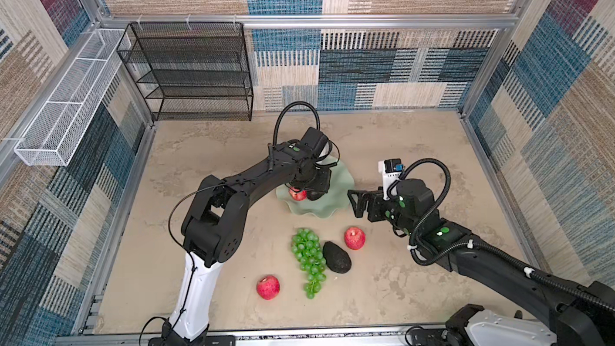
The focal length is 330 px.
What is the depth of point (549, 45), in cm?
85.9
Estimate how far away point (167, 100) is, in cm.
118.9
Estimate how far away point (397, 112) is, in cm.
124.4
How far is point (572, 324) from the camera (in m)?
0.41
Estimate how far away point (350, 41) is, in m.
1.06
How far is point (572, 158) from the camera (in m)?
0.79
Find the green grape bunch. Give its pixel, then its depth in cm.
(307, 249), 86.8 cm
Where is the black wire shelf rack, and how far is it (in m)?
(185, 71), 1.129 m
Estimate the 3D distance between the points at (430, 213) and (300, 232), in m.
0.38
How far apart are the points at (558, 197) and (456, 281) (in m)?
0.33
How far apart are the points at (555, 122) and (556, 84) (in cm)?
9.5
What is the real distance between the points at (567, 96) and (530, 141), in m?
0.17
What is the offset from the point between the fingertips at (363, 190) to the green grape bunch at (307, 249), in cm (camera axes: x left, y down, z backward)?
14.3, 15.9, -1.5
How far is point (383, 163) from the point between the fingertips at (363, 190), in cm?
12.1
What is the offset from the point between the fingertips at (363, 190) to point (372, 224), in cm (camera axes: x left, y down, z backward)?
-4.5, 11.3, -9.9
